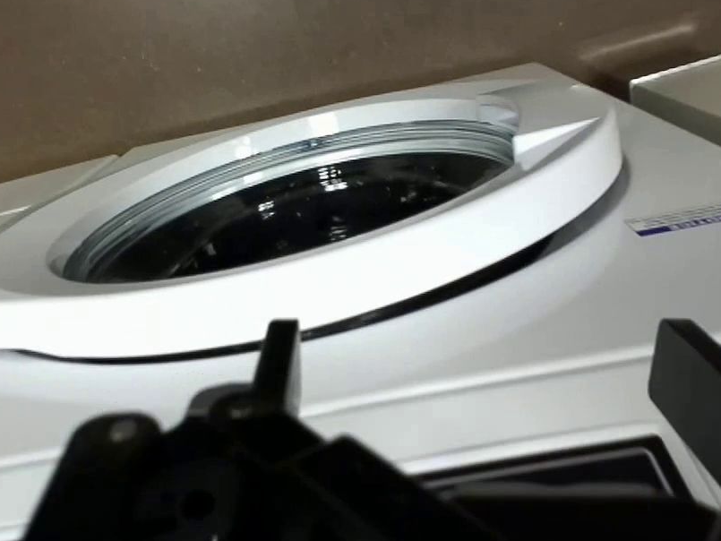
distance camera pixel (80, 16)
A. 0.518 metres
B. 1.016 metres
B

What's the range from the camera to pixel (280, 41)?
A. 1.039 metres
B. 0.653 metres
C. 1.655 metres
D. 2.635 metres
A

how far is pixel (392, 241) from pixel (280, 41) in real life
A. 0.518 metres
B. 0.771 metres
B

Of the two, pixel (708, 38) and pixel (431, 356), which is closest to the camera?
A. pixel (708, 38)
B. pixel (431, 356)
B

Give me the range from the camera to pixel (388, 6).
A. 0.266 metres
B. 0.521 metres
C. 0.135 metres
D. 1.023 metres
D

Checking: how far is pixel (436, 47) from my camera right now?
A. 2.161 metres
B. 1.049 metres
B

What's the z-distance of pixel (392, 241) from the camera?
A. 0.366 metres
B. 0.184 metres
A

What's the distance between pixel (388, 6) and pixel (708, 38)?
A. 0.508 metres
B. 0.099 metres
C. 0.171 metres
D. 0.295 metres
A

